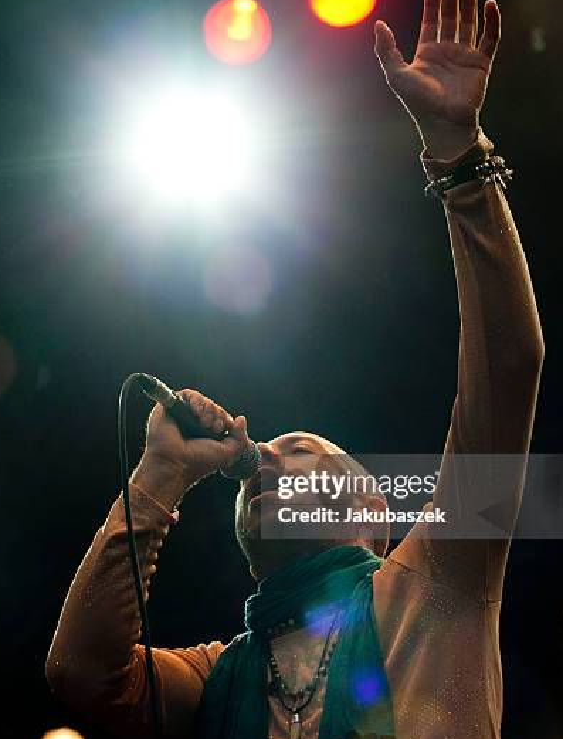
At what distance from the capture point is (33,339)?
11.2ft

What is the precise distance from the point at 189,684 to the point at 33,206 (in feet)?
6.29

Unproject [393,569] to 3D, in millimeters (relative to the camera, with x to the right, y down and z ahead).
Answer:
(200, 357, 1713)

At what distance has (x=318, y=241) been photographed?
3517mm

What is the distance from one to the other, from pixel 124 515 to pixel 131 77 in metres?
1.87

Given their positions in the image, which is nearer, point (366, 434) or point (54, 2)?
point (54, 2)

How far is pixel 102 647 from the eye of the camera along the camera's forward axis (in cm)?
168

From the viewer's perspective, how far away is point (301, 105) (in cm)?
330

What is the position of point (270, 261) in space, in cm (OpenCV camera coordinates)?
(-4, -40, 352)

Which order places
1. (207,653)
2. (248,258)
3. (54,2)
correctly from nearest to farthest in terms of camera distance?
(207,653), (54,2), (248,258)

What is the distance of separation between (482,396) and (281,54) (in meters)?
2.01

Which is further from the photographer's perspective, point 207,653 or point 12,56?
point 12,56

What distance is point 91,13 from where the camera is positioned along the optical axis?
3.00 meters

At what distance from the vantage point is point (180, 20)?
3.09 metres

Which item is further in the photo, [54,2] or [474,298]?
[54,2]

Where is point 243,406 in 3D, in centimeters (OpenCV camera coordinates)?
(-15, 14, 369)

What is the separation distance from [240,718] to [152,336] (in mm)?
2097

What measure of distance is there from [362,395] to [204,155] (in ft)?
3.56

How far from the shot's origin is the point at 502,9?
311 cm

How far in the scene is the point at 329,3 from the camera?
3.09 m

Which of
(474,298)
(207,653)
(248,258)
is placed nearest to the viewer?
(474,298)

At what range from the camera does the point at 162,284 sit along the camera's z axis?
354cm

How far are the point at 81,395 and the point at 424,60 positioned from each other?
7.45 ft
